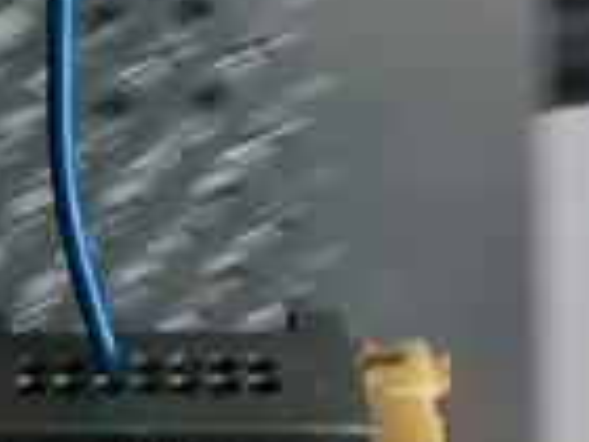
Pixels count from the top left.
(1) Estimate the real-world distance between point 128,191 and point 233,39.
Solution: 4 centimeters.
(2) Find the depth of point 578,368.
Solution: 34 centimeters.
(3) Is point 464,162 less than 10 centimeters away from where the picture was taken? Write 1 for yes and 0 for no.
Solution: 0
